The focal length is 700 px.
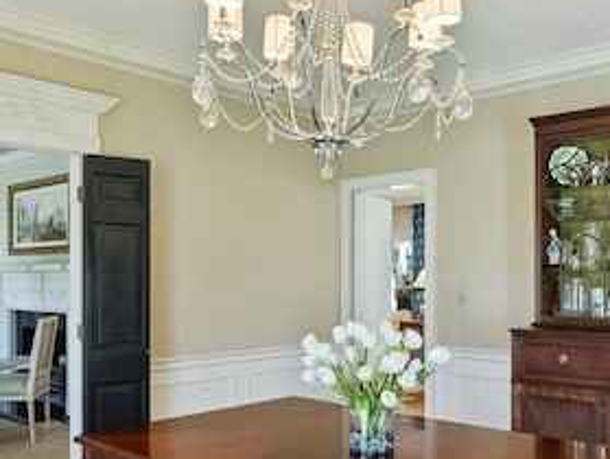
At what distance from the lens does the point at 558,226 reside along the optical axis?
3873mm

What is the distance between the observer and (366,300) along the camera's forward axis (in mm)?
5504

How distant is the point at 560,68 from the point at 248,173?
212 cm

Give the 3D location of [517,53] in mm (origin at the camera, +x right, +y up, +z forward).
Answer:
(1243, 1011, 4097)

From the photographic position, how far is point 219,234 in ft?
15.4

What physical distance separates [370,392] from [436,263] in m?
2.76

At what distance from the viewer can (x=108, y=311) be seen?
155 inches

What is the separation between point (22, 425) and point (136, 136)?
11.1 feet

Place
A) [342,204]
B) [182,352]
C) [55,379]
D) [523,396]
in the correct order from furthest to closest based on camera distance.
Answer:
1. [55,379]
2. [342,204]
3. [182,352]
4. [523,396]

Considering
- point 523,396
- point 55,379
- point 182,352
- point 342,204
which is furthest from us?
point 55,379

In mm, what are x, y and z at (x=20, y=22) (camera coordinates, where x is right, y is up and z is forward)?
(-1433, 1033, 3772)

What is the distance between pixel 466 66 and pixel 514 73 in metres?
0.30

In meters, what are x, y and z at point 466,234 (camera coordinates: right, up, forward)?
(1.08, -0.05, 4.57)

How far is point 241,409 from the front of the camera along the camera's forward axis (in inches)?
112

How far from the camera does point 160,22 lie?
3.83m

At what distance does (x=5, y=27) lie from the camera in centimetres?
374

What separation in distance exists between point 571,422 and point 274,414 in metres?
1.62

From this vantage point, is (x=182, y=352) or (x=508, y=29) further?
(x=182, y=352)

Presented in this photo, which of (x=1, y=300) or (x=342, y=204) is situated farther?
(x=1, y=300)

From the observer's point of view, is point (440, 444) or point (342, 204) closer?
point (440, 444)

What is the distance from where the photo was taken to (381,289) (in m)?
5.91

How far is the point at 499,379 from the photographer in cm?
433

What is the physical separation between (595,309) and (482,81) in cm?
164
